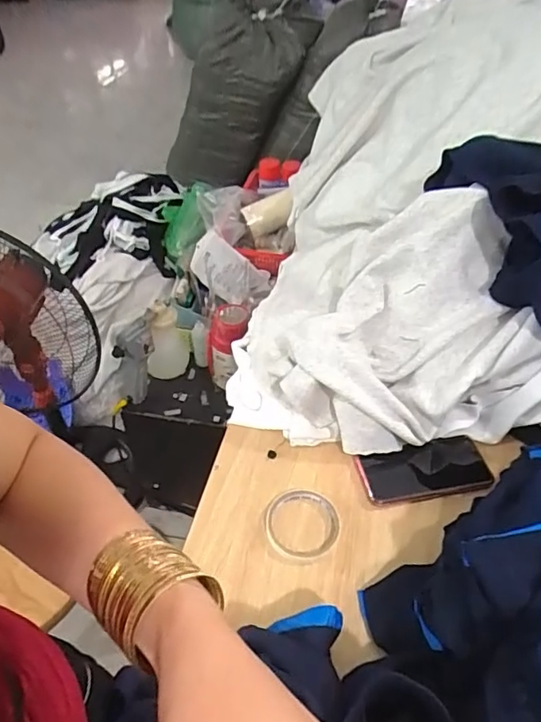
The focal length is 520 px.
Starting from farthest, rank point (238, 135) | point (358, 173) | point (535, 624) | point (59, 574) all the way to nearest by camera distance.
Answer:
point (238, 135) > point (358, 173) > point (535, 624) > point (59, 574)

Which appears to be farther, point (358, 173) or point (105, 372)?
point (105, 372)

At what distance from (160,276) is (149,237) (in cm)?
12.6

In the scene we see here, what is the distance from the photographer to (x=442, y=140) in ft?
2.760

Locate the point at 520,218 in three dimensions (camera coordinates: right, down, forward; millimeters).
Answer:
(285, -162, 593)

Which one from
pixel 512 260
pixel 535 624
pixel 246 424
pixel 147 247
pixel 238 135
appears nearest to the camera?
pixel 535 624

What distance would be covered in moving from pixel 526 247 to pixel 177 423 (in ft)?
2.651

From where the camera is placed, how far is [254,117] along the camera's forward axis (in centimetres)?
234.9

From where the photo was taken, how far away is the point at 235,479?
0.664m

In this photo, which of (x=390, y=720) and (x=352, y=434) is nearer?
(x=390, y=720)

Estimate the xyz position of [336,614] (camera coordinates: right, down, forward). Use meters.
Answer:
(0.063, 0.239, 0.492)

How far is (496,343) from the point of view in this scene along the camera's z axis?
0.644 m

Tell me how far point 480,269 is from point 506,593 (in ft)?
1.292

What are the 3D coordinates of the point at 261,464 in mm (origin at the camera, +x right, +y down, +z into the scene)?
(-12, 134, 674)

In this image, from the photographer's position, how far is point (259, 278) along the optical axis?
134.0 centimetres

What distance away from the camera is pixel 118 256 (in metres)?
1.663

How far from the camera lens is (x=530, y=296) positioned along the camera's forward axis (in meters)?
0.630

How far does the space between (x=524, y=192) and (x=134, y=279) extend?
1271 millimetres

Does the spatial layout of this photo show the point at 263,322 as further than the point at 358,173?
No

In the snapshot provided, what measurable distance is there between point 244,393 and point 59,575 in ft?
1.462

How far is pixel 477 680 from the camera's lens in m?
0.403

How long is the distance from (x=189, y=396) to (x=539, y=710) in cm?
96.7

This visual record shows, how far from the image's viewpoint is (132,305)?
1726 mm
